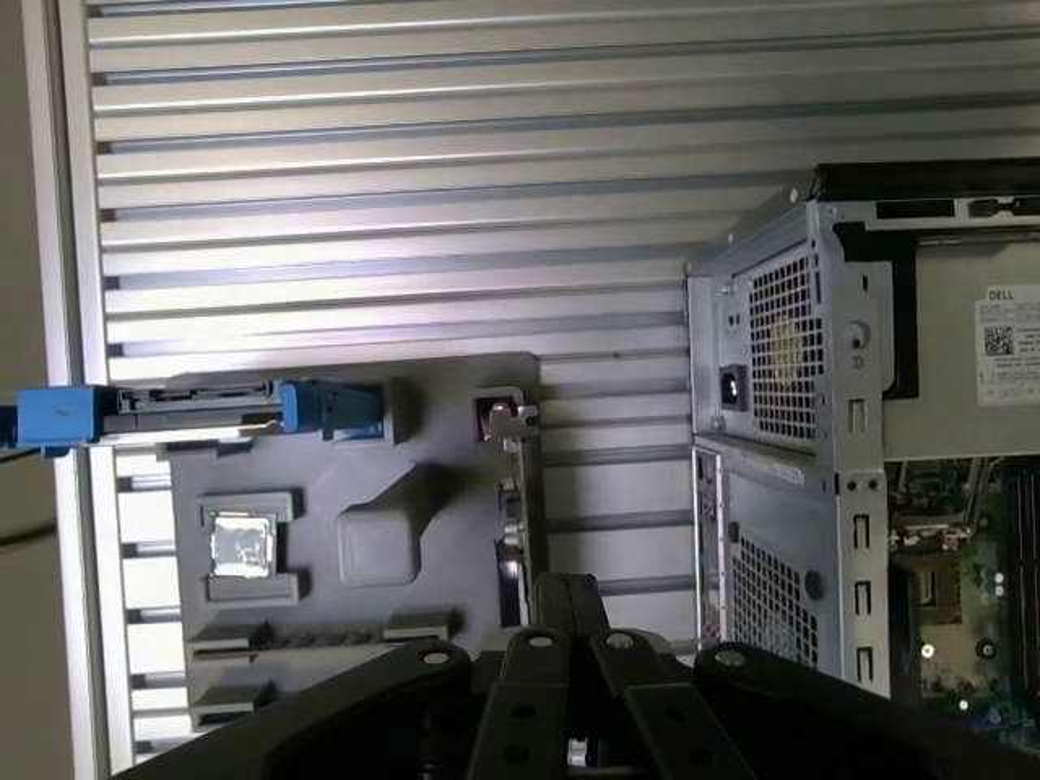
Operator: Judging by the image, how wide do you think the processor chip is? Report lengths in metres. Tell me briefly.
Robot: The real-world width of the processor chip is close to 0.036 m.
